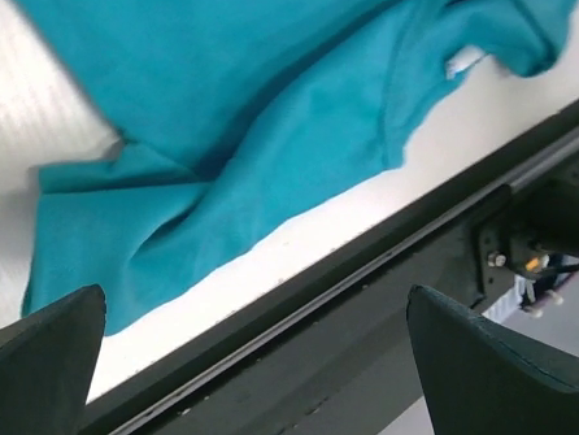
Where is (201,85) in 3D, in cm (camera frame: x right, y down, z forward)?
(-4.4, -6.6, 25.6)

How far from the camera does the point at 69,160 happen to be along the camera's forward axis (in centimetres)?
22.6

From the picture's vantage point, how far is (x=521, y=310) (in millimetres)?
509

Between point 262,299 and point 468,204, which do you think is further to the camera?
point 468,204

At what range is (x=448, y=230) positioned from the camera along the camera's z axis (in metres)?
0.405

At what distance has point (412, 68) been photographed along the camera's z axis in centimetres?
33.7

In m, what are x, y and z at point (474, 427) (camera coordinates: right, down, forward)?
(0.038, 0.043, 0.104)

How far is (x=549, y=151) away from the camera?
19.03 inches

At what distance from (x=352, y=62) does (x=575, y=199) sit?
10.12 inches

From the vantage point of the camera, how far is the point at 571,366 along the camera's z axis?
0.087 meters

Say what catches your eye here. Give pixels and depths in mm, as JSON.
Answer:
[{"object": "black rail", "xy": [361, 309], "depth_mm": 362}]

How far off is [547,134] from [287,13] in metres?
0.312

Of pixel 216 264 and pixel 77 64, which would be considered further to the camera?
pixel 216 264

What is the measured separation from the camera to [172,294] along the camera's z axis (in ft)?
0.797

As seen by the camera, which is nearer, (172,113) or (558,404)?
(558,404)

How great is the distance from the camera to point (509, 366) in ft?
0.293

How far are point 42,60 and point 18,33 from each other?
13mm

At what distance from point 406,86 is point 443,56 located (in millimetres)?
40
